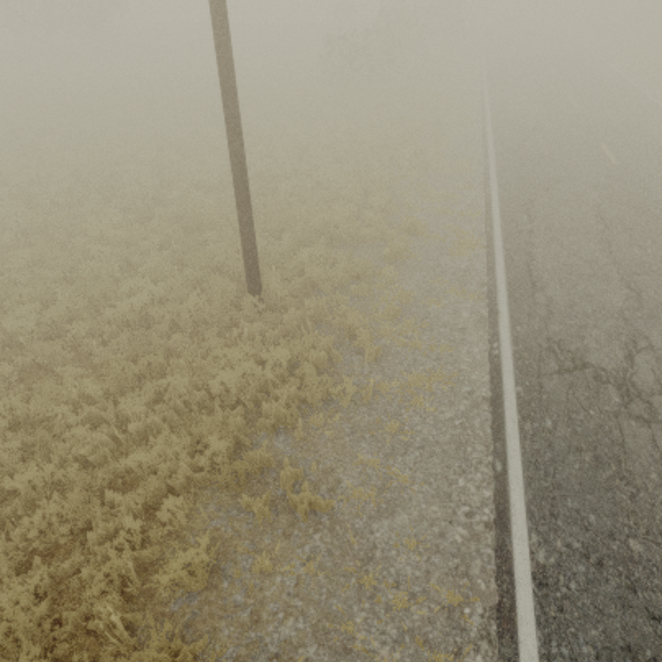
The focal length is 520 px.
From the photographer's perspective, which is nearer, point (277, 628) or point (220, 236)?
point (277, 628)

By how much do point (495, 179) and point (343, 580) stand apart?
42.2ft

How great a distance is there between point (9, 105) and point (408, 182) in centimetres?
2129

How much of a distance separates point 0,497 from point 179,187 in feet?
34.7

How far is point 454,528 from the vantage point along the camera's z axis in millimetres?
6426

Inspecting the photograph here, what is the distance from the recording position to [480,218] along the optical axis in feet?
44.1

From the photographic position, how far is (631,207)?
1327 cm

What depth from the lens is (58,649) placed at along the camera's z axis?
5.36 m

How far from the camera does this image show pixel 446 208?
13976 millimetres

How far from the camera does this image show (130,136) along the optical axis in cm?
1918

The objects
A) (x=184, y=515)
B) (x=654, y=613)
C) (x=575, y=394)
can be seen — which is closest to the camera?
(x=654, y=613)

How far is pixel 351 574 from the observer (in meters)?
5.99

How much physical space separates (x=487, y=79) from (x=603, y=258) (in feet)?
67.3

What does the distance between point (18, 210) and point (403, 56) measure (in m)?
24.5

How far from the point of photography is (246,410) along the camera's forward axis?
8.25m

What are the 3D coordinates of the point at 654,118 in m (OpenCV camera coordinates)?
(12.72, -8.39, 20.31)

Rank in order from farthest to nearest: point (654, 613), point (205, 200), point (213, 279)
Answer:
point (205, 200) → point (213, 279) → point (654, 613)

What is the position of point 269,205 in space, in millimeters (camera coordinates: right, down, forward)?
(-1604, -3318, 13535)

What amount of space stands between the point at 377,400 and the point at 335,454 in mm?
1244

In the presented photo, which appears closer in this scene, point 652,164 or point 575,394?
point 575,394

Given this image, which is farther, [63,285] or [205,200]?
[205,200]

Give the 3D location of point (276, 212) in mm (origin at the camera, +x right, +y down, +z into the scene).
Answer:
(-1444, -3170, 13647)
